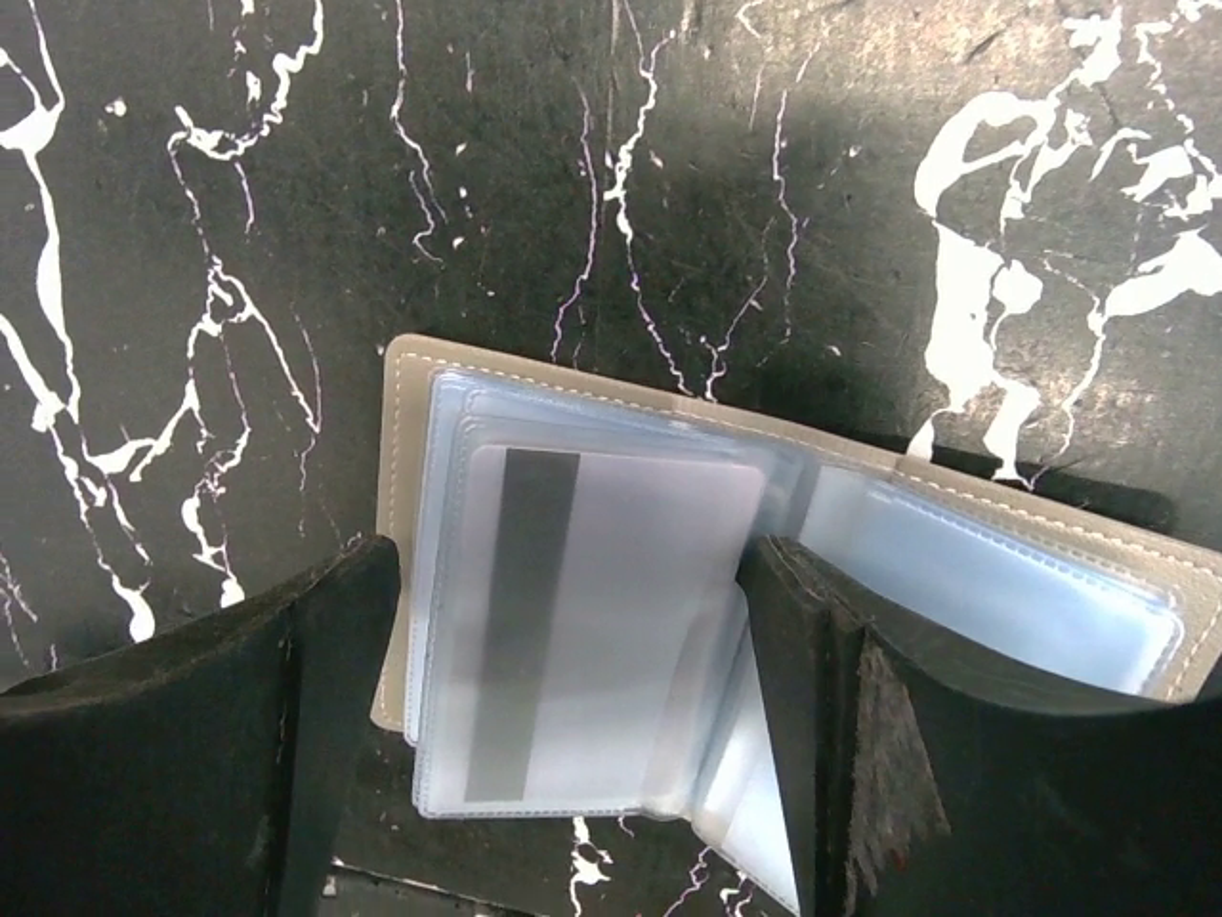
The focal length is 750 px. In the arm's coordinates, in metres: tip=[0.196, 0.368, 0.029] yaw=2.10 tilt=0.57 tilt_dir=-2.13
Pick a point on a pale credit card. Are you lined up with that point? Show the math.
Pale credit card: at (611, 612)
Where the gripper would land: (571, 550)
Gap right in the image ~ 0.010 m
Gap up in the image ~ -0.008 m
Image right, in the arm's axes = (cos(yaw), sin(yaw)) = (cos(2.10), sin(2.10)) = (-0.505, 0.863)
Image up, in the arm's axes = (-sin(yaw), cos(yaw)) = (-0.863, -0.505)
Move = gap right * image right + gap up * image up = 0.010 * (-0.505, 0.863) + (-0.008) * (-0.863, -0.505) = (0.002, 0.013) m
Goal = tip + move = (0.196, 0.368) + (0.002, 0.013) = (0.198, 0.381) m
Length of the move = sqrt(0.002**2 + 0.013**2) = 0.013 m
Lined up (within 0.02 m)? 0.013 < 0.02, so yes
